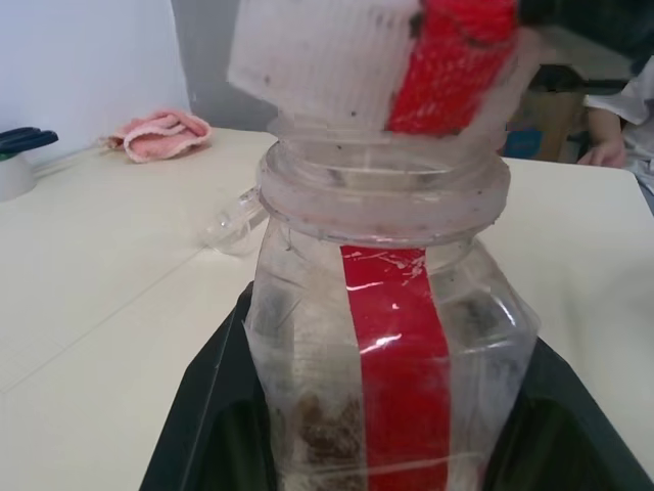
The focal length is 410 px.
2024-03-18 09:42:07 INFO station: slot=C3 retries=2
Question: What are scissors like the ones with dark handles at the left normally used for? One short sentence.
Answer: They are used for cutting things such as paper or tape.

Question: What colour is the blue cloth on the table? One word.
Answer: Pink

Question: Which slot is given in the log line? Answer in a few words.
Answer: Slot C3

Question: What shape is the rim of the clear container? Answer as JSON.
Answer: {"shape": "round"}

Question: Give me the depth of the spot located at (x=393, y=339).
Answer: 5.9 cm

